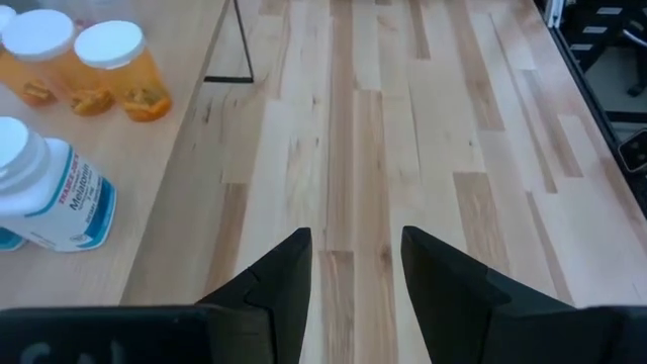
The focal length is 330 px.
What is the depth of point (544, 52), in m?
0.569
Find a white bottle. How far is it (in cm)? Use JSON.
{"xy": [57, 195], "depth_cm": 17.7}
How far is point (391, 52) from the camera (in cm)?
56.1
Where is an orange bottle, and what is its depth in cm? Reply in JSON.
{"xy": [111, 50], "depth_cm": 22.5}
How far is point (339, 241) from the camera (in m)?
0.381
